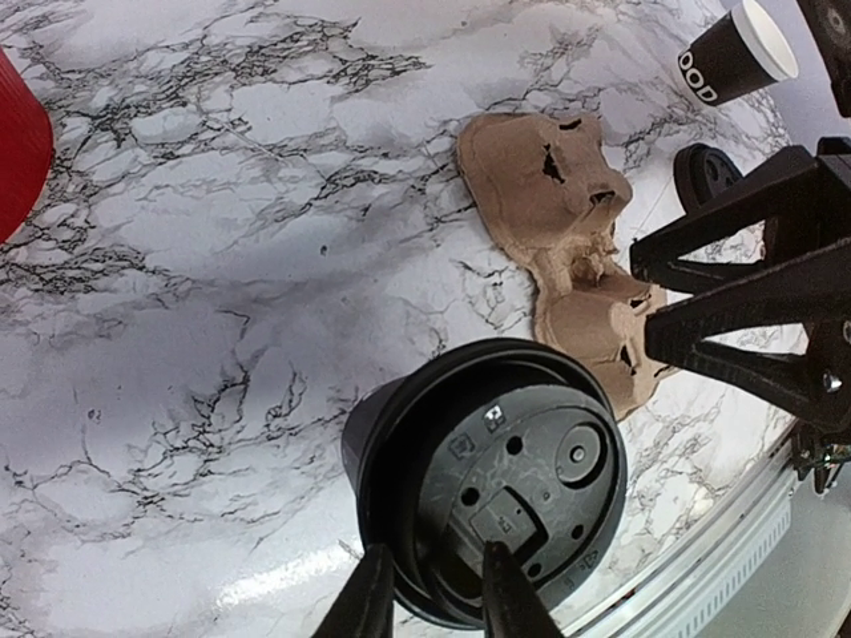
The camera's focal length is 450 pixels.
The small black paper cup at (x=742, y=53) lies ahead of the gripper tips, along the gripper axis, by 0.287 m.
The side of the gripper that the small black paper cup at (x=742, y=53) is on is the right.
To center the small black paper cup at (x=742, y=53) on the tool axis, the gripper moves 0.266 m right and 0.188 m up.
